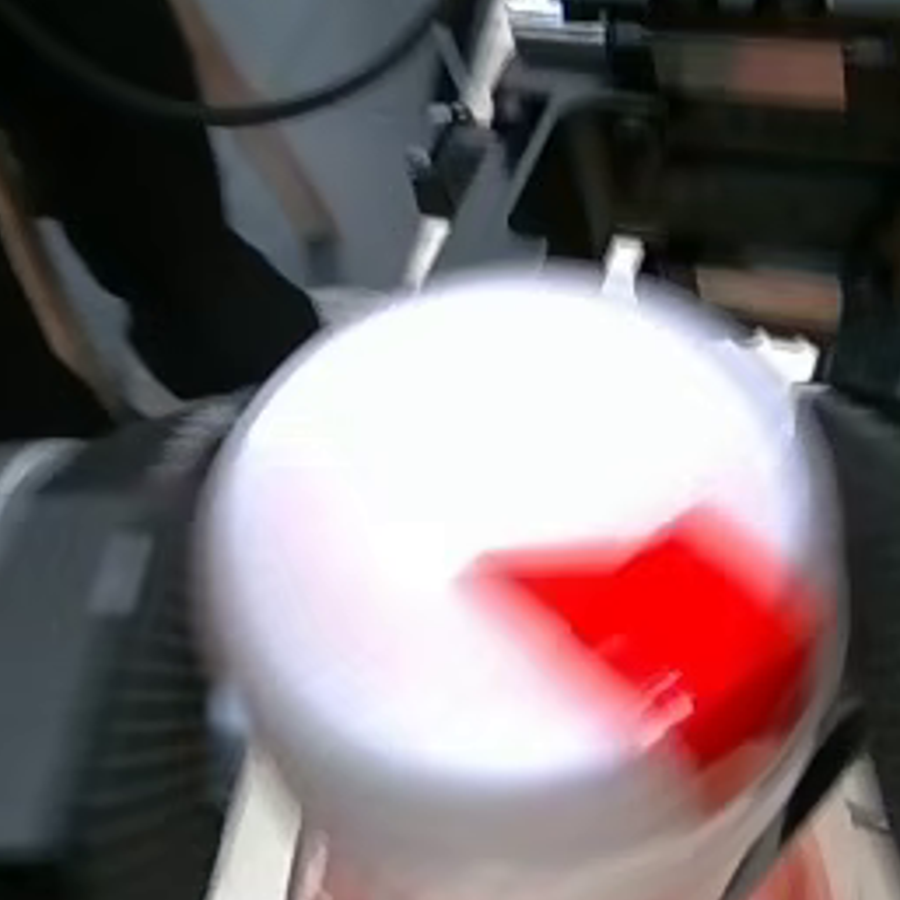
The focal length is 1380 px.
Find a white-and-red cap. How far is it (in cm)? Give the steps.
Position in the image: (523, 614)
Edge pixels: (201, 586), (831, 586)
Size in pixels = 831 - 201 = 630 px
Physical size: about 3.7 cm
Distance = focal length * physical size / size in pixels = 1380 * 3.7 / 630 = 8.1 cm
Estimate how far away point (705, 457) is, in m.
0.081
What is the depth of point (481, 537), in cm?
8.3
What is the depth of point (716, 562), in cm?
8.0
